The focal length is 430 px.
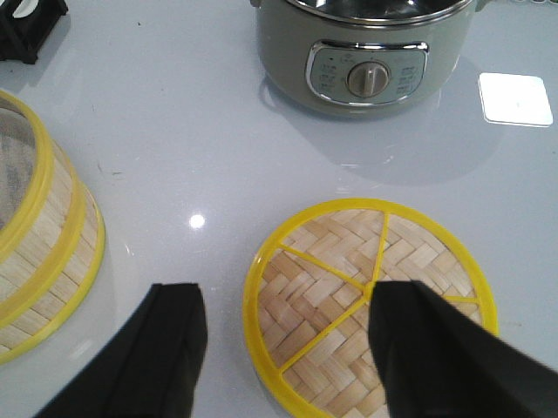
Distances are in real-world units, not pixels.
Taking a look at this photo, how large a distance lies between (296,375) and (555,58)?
0.541 meters

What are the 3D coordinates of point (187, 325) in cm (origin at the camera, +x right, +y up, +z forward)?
(-2.0, -2.8, 9.5)

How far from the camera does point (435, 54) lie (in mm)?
435

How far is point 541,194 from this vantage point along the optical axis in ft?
1.523

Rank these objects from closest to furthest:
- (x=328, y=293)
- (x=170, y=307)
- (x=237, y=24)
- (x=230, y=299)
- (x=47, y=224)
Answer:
(x=170, y=307)
(x=47, y=224)
(x=328, y=293)
(x=230, y=299)
(x=237, y=24)

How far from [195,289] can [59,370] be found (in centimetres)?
33.3

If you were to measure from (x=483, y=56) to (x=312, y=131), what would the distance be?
0.886 ft

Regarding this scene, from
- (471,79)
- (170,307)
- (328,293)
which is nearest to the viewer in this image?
(170,307)

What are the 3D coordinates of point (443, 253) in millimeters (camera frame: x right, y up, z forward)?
(156, -51, 402)

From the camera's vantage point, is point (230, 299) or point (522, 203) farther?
point (522, 203)

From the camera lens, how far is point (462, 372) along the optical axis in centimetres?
8.0

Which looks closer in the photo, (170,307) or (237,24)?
(170,307)

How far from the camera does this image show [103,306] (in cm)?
40.1

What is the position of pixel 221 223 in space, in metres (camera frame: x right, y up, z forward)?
(-0.057, -0.026, 0.448)

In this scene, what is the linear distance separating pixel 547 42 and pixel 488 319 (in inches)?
17.27

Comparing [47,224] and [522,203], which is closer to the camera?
[47,224]

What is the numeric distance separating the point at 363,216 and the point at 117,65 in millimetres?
389

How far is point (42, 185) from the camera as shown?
321 mm

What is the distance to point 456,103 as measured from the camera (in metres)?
0.538

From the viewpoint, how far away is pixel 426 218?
42.9cm

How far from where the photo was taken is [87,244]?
39.5 cm

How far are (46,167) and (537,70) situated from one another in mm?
588

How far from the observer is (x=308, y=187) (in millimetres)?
472
